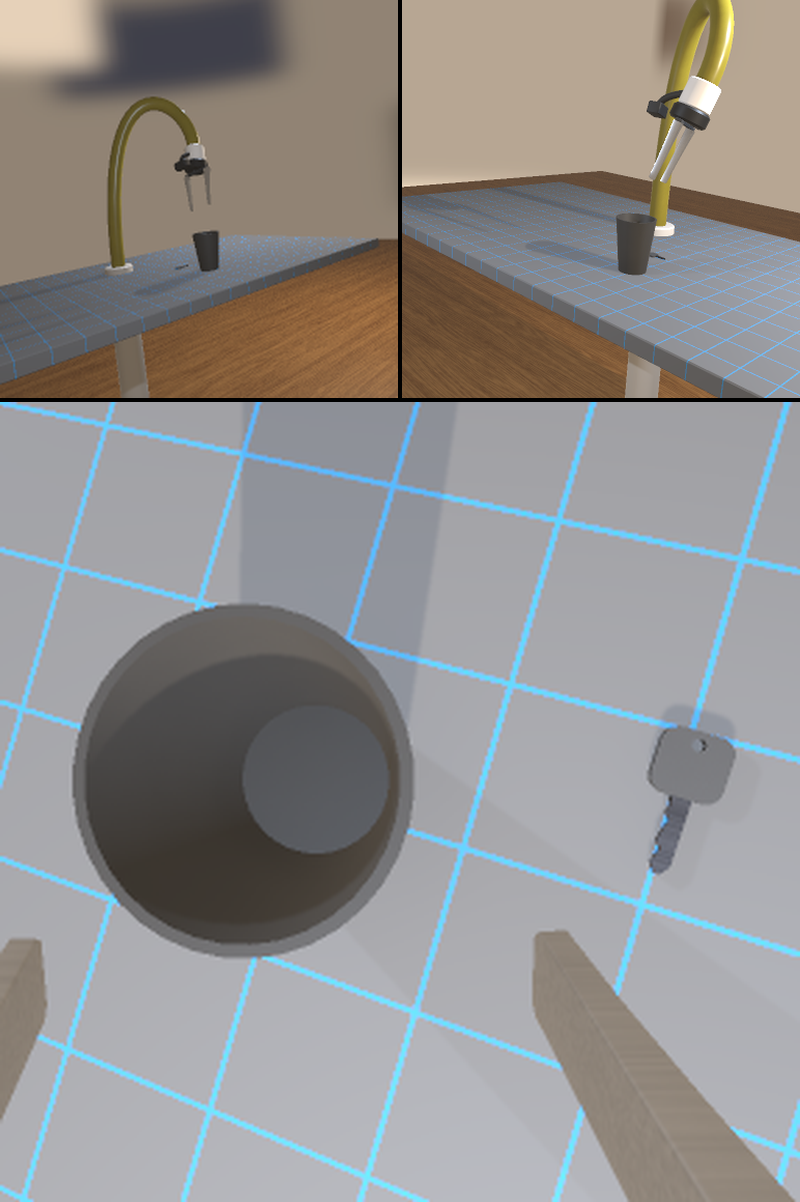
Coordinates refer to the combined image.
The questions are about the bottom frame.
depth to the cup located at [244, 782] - 30.3 cm
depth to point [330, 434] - 30.1 cm
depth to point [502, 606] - 29.9 cm
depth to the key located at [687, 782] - 29.2 cm
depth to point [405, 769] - 19.5 cm
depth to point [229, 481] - 30.4 cm
